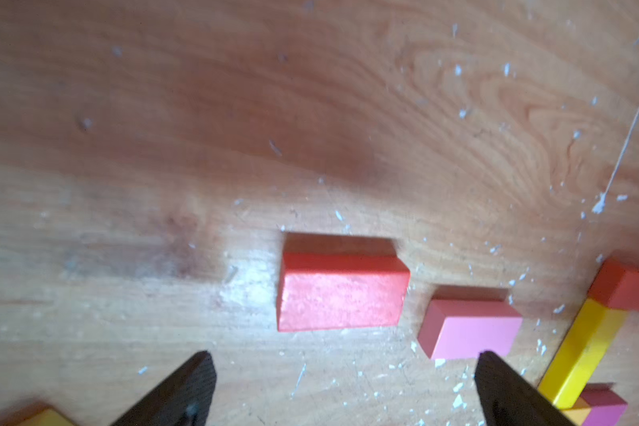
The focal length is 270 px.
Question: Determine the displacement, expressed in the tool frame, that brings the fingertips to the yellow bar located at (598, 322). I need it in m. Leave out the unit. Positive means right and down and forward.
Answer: (0.187, 0.068, 0.079)

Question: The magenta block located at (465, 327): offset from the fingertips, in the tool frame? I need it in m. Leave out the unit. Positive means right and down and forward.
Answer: (0.069, 0.034, 0.045)

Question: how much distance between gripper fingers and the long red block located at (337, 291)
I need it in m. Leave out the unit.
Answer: 0.030

